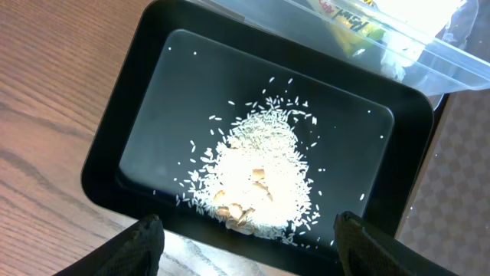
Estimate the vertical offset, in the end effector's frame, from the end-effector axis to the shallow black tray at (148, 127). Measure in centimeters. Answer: down 2.5
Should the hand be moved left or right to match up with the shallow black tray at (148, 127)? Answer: left
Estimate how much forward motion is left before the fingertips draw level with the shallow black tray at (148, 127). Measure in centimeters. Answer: 15.2
